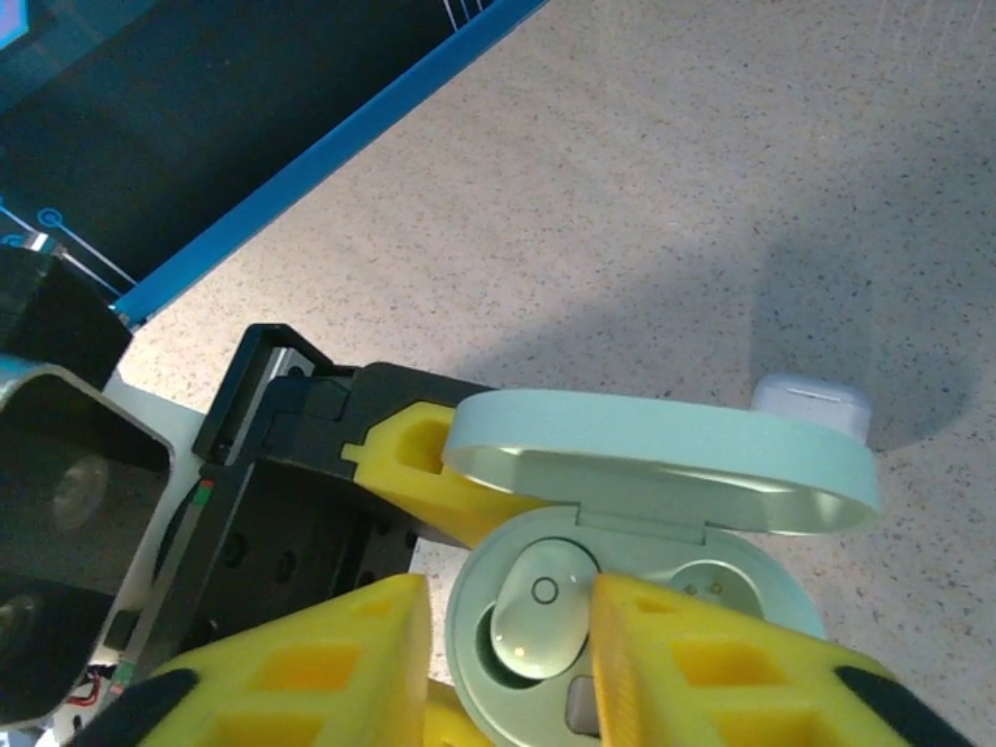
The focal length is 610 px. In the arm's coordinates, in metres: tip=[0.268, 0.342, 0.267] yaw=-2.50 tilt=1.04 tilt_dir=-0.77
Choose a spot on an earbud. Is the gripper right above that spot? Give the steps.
Earbud: pixel (537, 598)
Going straight down, the gripper lands at: (515, 611)
Error right in the picture ≈ 0.004 m
Error up in the picture ≈ 0.002 m
Picture right, in the arm's axes = (cos(yaw), sin(yaw)) = (cos(-2.50), sin(-2.50)) = (-0.801, -0.598)
Picture up, in the arm's axes = (-sin(yaw), cos(yaw)) = (0.598, -0.801)
Move = error right × picture right + error up × picture up = 0.004 × (-0.801, -0.598) + 0.002 × (0.598, -0.801) = (-0.002, -0.004) m
Target = tip + move = (0.268, 0.342) + (-0.002, -0.004) = (0.266, 0.338) m
Distance to move = √((-0.002)² + (-0.004)²) = 0.004 m
Lined up (within 0.02 m)? 0.004 < 0.02, so yes
